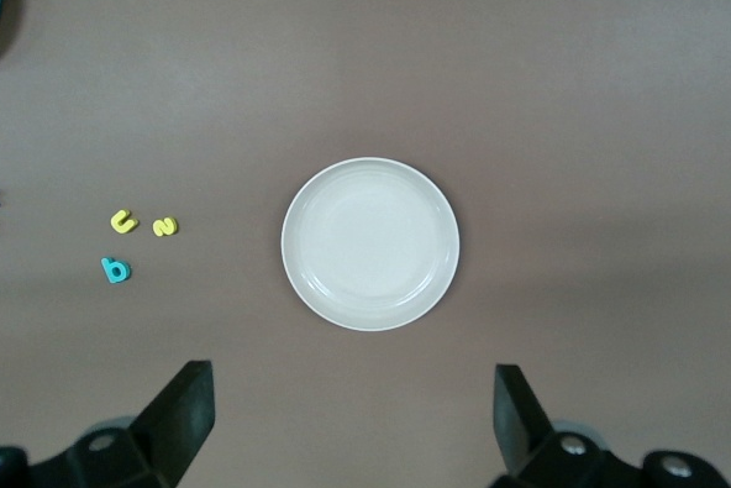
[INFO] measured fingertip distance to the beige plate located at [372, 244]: 0.387 metres.
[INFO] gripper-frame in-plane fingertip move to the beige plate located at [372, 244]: Left by 0.005 metres; down by 0.035 metres.
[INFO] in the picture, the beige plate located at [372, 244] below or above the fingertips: Above.
